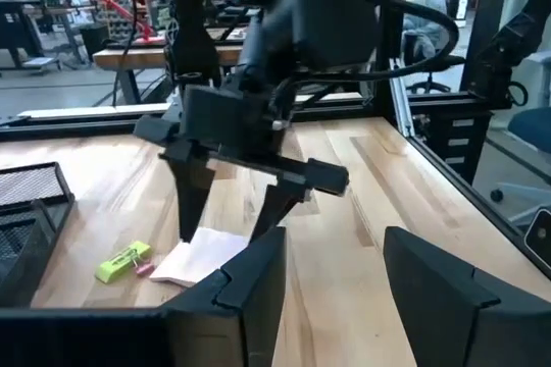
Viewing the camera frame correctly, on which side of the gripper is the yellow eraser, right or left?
left
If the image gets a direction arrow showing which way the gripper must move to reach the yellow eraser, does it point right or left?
left
